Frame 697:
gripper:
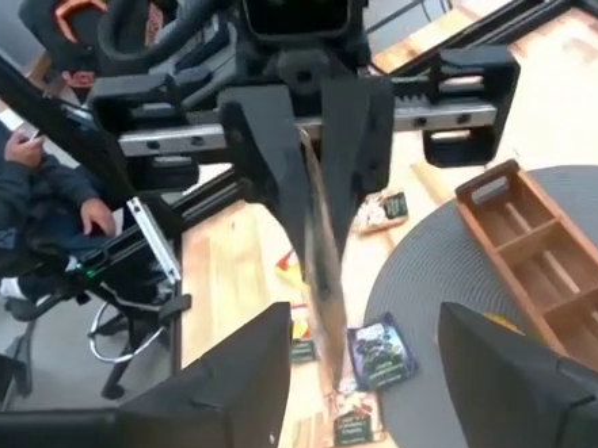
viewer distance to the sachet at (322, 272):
0.146m.
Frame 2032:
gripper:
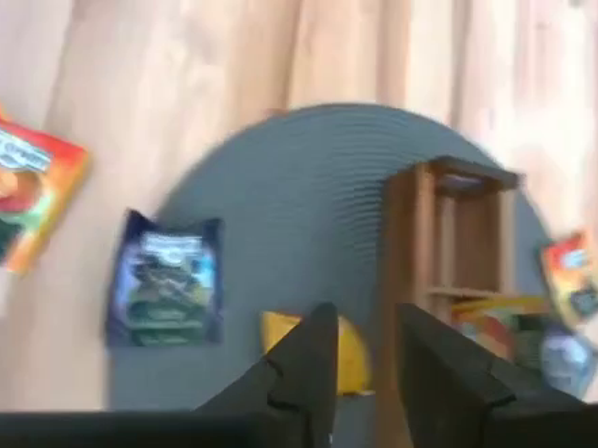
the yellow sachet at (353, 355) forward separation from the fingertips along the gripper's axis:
0.147m.
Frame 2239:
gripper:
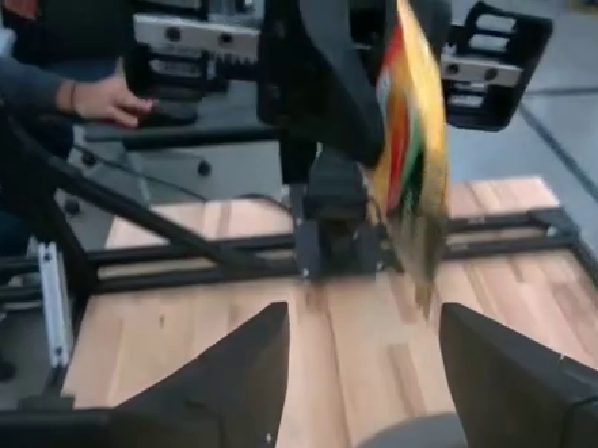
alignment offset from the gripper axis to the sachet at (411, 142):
Right: 0.012m, up: 0.040m.
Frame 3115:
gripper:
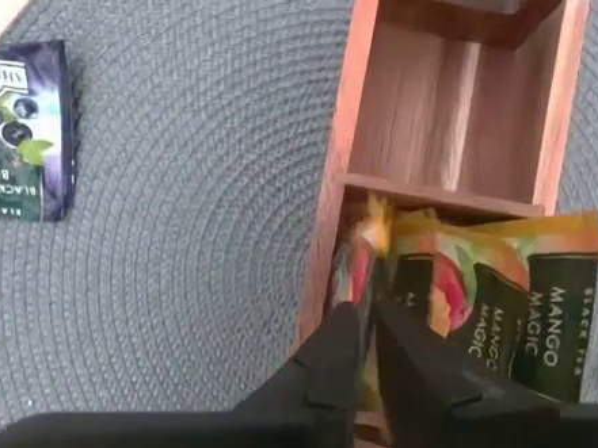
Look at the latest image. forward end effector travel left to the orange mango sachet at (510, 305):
0.023m.
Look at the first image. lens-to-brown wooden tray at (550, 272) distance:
0.428m.
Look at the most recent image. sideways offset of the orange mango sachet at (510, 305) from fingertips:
Right: 0.045m.
